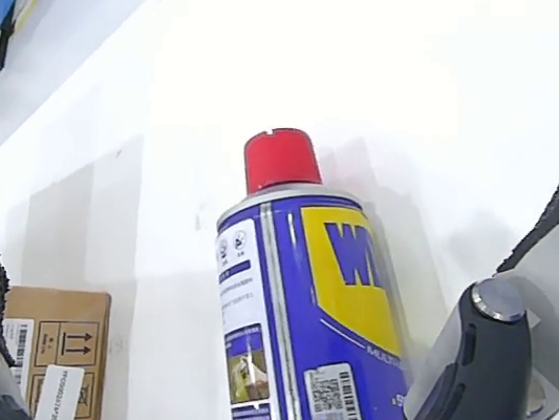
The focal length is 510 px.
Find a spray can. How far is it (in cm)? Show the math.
Position in the image: (305, 296)
Opposite edges: (222, 312), (391, 294)
Size in the image = sqrt((391 - 222)^2 + (312 - 294)^2) = 170 px
Actual size: about 6.2 cm
Distance from the camera = focal length * actual size / size in the image = 510 * 6.2 / 170 = 18.6 cm
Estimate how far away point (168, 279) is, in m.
0.348
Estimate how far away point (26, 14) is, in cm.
423.9
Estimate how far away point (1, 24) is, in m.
4.368
